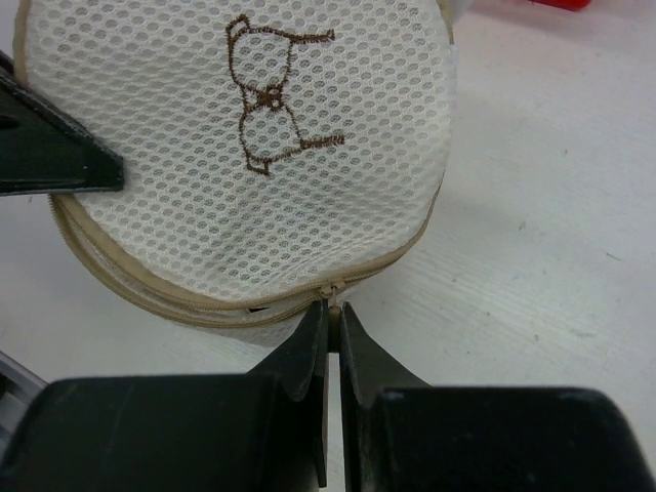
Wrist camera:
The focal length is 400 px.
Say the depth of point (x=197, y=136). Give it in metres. Roughly 0.148 m
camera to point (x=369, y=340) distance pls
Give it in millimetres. Roughly 101 mm
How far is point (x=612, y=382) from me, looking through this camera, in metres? Roughly 0.260 m
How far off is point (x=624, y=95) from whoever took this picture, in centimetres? Roughly 29.5 cm
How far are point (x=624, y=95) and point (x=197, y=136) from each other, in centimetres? Roughly 31.1 cm
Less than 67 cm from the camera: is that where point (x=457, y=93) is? Yes
